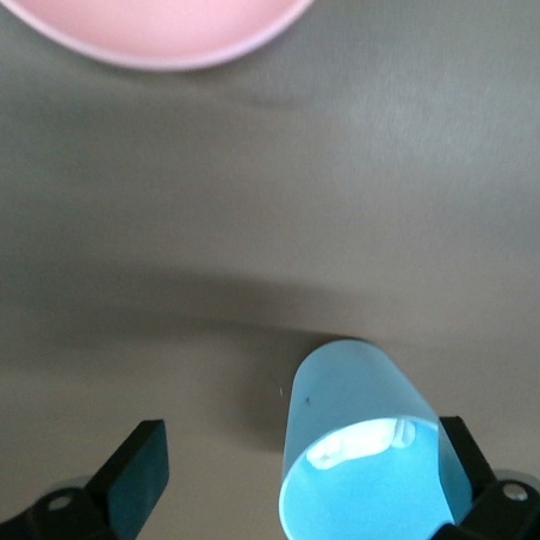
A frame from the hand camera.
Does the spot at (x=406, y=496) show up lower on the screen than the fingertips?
Yes.

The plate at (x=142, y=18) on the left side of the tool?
Yes

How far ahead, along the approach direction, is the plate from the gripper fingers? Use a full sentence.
The forward offset of the plate from the gripper's fingertips along the tool axis is 2.8 centimetres.

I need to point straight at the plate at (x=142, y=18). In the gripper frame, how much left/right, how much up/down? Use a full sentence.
To center the plate at (x=142, y=18) on the tool axis, the gripper moves 6.2 centimetres left and 14.8 centimetres up.

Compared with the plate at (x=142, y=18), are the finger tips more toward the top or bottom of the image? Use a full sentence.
The finger tips are nearer the bottom of the image than the plate at (x=142, y=18).

